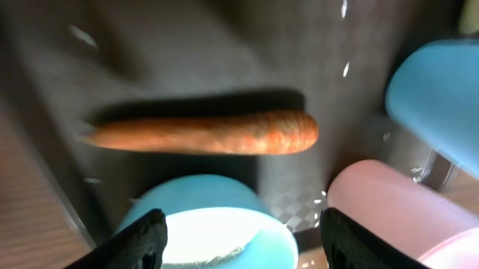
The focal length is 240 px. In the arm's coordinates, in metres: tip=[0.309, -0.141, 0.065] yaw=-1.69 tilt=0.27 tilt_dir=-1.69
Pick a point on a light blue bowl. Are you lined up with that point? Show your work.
Light blue bowl: at (193, 193)
Spot straight below the gripper: (211, 141)
Error right in the image: about -0.016 m
Error up in the image: about -0.013 m
Image right, in the arm's axes = (cos(yaw), sin(yaw)) = (cos(-1.69), sin(-1.69)) = (-0.119, -0.993)
Image up, in the arm's axes = (-sin(yaw), cos(yaw)) = (0.993, -0.119)
Move = error right * image right + error up * image up = -0.016 * (-0.119, -0.993) + (-0.013) * (0.993, -0.119) = (-0.011, 0.017) m
Target = tip + move = (0.309, -0.141) + (-0.011, 0.017) = (0.298, -0.124) m
Distance to move = sqrt((-0.011)^2 + 0.017^2) = 0.02025 m
Lined up (within 0.02 m)? 0.02025 >= 0.02, so no
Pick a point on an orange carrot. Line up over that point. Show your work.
Orange carrot: at (278, 131)
Spot straight below the gripper: (211, 141)
Error right in the image: about 0.033 m
Error up in the image: about 0.016 m
Image right, in the arm's axes = (cos(yaw), sin(yaw)) = (cos(-1.69), sin(-1.69)) = (-0.119, -0.993)
Image up, in the arm's axes = (-sin(yaw), cos(yaw)) = (0.993, -0.119)
Move = error right * image right + error up * image up = 0.033 * (-0.119, -0.993) + 0.016 * (0.993, -0.119) = (0.012, -0.035) m
Target = tip + move = (0.309, -0.141) + (0.012, -0.035) = (0.321, -0.176) m
Distance to move = sqrt(0.012^2 + (-0.035)^2) = 0.037 m
Lined up already (within 0.02 m)? 0.037 >= 0.02, so no
